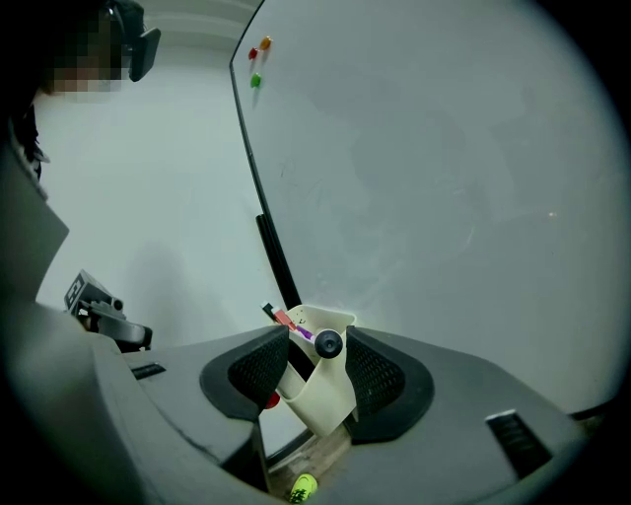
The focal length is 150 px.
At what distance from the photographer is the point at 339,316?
165 mm

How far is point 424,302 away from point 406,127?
123 mm

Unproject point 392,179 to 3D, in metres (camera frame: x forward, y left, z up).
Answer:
(0.090, -0.054, 0.049)

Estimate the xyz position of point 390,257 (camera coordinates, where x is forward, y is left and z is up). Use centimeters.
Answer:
(10.8, -5.8, -0.6)

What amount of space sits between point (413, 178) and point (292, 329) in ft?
0.659

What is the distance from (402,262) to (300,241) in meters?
0.124

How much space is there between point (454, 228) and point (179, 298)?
1.741 feet

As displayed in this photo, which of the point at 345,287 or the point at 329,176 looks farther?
the point at 345,287

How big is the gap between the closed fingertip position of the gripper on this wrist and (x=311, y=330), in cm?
13.8

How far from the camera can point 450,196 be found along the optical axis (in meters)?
0.068

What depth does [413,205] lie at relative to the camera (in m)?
0.086

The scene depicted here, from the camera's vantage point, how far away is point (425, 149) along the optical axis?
2.71 inches

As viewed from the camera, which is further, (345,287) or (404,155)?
(345,287)

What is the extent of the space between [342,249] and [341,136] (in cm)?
10.1

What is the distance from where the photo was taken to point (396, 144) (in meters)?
0.080

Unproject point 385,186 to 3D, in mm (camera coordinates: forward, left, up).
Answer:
(96, -50, 45)

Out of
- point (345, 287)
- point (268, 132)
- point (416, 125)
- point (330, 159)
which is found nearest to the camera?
point (416, 125)

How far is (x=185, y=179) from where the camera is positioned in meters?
0.403

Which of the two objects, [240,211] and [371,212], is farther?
[240,211]

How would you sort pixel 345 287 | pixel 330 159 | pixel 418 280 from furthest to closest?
pixel 345 287 → pixel 330 159 → pixel 418 280

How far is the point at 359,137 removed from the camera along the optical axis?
0.097m

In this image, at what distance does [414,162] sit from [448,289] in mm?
87

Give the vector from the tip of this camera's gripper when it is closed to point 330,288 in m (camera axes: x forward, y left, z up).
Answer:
(0.064, -0.025, 0.009)

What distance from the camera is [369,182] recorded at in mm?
104

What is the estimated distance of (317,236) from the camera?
0.162 metres

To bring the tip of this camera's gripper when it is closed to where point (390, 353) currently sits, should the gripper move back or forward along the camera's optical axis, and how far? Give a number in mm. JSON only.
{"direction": "back", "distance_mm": 45}

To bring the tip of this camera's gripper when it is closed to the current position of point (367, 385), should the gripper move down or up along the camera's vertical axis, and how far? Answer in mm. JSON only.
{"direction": "down", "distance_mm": 28}
